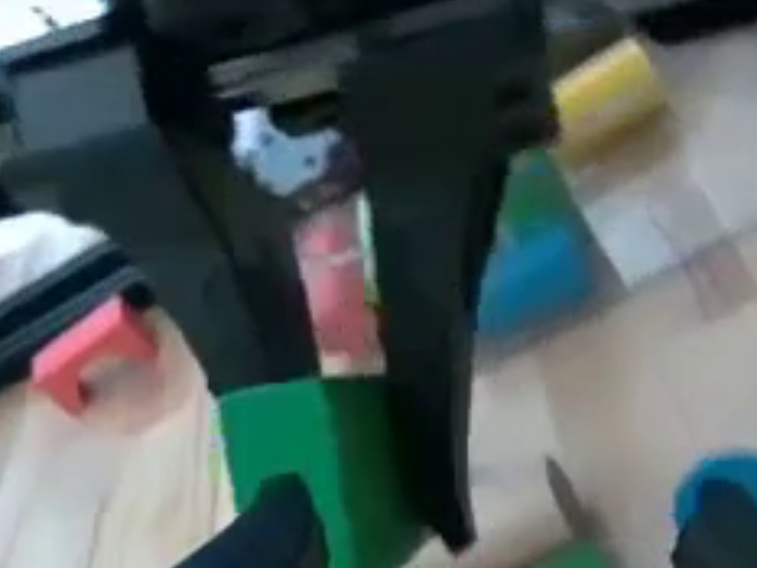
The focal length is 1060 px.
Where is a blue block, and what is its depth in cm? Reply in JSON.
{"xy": [537, 277], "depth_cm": 40.8}
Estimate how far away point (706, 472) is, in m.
0.262
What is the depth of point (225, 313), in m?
0.167
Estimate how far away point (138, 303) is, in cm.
61.6
